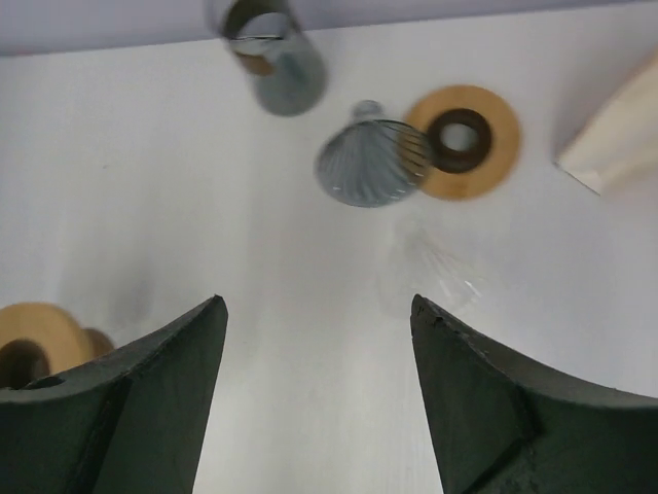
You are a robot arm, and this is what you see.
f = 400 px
Prompt: From the metal cup at (276, 62), how far is the dripper at (372, 164)? Round it. Tell me briefly.
Response: Roughly 13 cm.

Prompt: In this image, which is closer: pixel (516, 171) or the coffee filter at (617, 128)? Answer in a sentence.
Response: The coffee filter at (617, 128) is closest.

Prompt: Estimate how far from the lens the metal cup at (276, 62) is. Round it. Tell me briefly.
Response: Looks like 37 cm.

Prompt: Between pixel (300, 190) and the coffee filter at (617, 128), what's the distance? Round it. Tell me briefly.
Response: roughly 30 cm

Prompt: please estimate depth for pixel (378, 135)
Round it. Tell me briefly.
Response: 42 cm from the camera.

Prompt: How far off is the dripper at (372, 164) from whoever took this picture? Round it. Tell me briefly.
Response: Somewhere near 42 cm.

